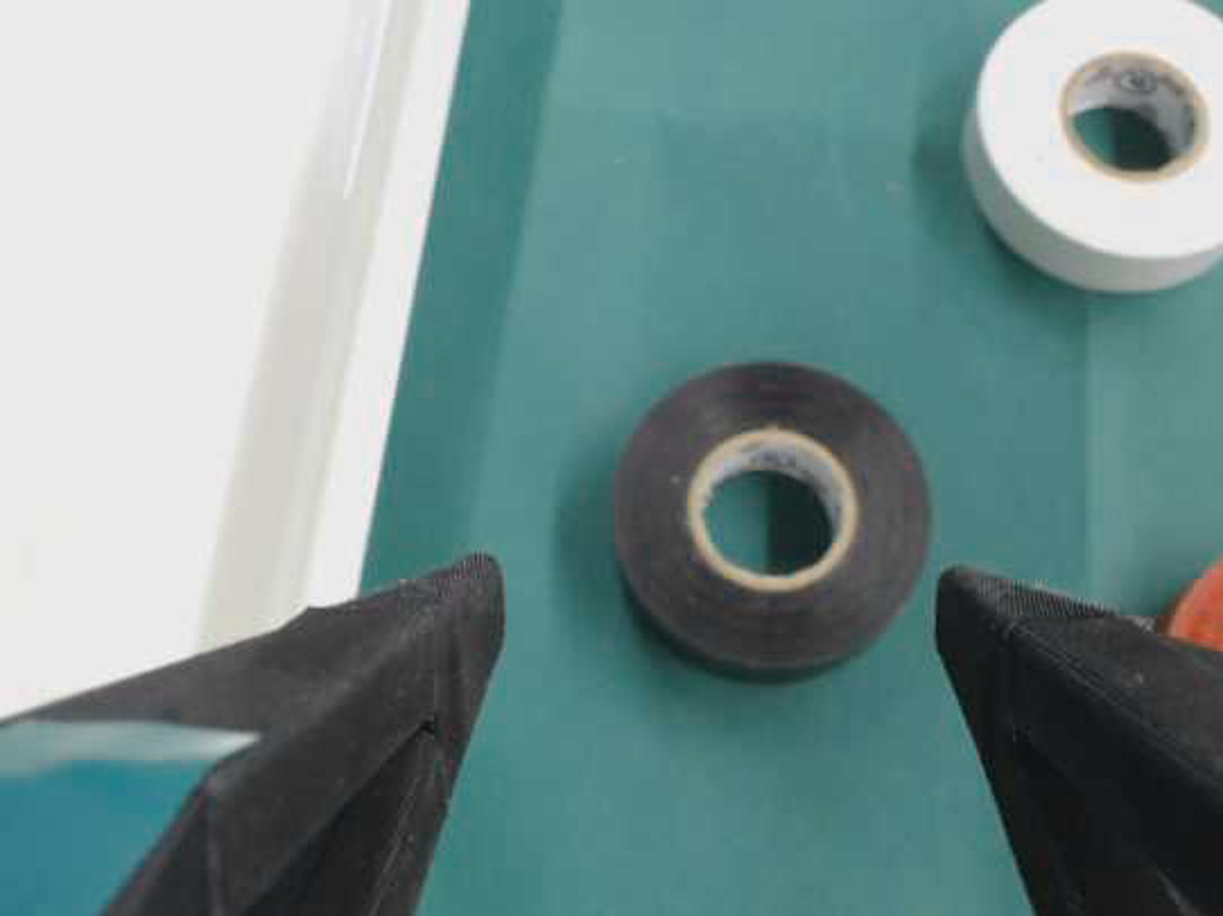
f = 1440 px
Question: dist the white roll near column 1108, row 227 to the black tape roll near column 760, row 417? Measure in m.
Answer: 0.097

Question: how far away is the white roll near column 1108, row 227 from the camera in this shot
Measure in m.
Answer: 0.338

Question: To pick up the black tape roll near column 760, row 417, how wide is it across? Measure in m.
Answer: 0.068

